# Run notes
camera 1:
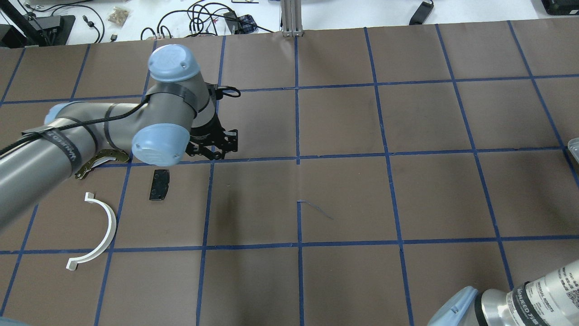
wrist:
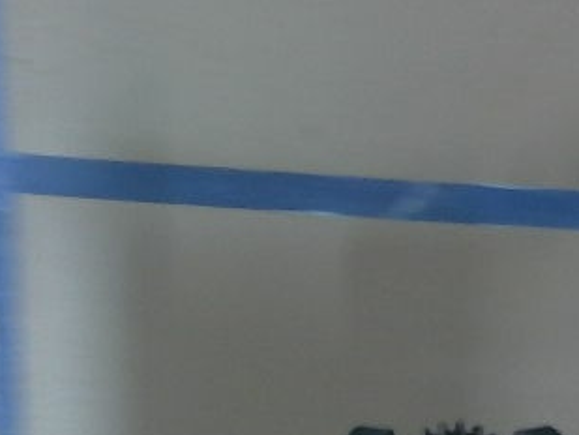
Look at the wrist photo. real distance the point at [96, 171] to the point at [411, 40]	8.8 cm
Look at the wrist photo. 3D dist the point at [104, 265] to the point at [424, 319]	8.6 cm
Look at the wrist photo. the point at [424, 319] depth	23.0 cm
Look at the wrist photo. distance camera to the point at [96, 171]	23.0 cm
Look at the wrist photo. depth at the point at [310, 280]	23.1 cm
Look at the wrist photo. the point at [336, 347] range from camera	23.5 cm
